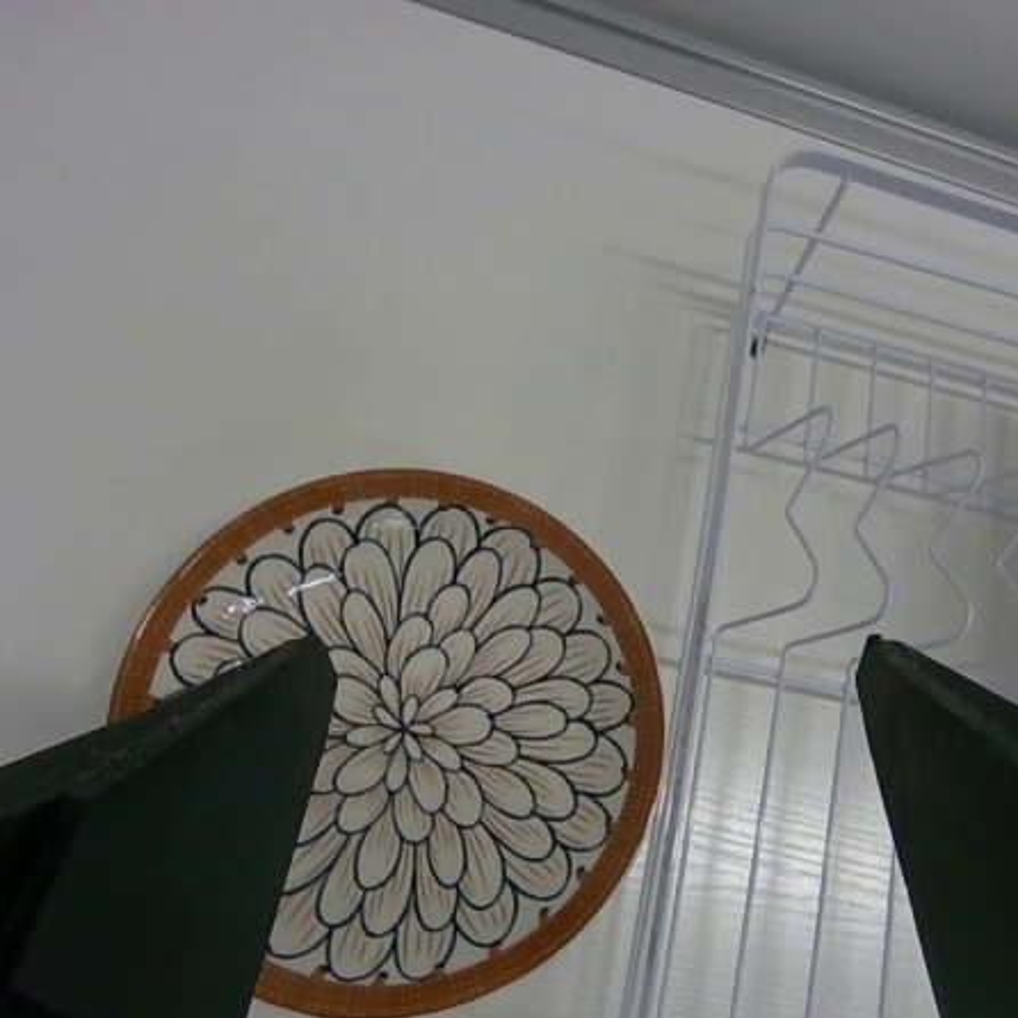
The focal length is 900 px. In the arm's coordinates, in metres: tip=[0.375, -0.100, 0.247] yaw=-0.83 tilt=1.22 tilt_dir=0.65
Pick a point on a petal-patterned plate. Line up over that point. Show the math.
Petal-patterned plate: at (491, 765)
Where the gripper would land: (480, 779)
Offset right in the picture ≈ 0.004 m
Offset up in the picture ≈ 0.006 m
Picture right, in the arm's axes = (cos(yaw), sin(yaw)) = (cos(-0.83), sin(-0.83)) = (0.675, -0.738)
Picture up, in the arm's axes = (-sin(yaw), cos(yaw)) = (0.738, 0.675)
Move = offset right × picture right + offset up × picture up = 0.004 × (0.675, -0.738) + 0.006 × (0.738, 0.675) = (0.007, 0.001) m
Target = tip + move = (0.375, -0.100) + (0.007, 0.001) = (0.382, -0.099) m
Distance to move = √(0.007² + 0.001²) = 0.007 m
Lined up before the move (within 0.02 m)? 0.007 < 0.02, so yes
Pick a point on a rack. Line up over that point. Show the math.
Rack: at (952, 423)
Where the gripper would land: (480, 779)
Offset right in the picture ≈ 0.237 m
Offset up in the picture ≈ 0.183 m
Picture right, in the arm's axes = (cos(yaw), sin(yaw)) = (cos(-0.83), sin(-0.83)) = (0.675, -0.738)
Picture up, in the arm's axes = (-sin(yaw), cos(yaw)) = (0.738, 0.675)
Move = offset right × picture right + offset up × picture up = 0.237 × (0.675, -0.738) + 0.183 × (0.738, 0.675) = (0.295, -0.051) m
Target = tip + move = (0.375, -0.100) + (0.295, -0.051) = (0.670, -0.151) m
Distance to move = √(0.295² + (-0.051)²) = 0.299 m
Lined up before the move (within 0.02 m)? 0.299 ≥ 0.02, so no
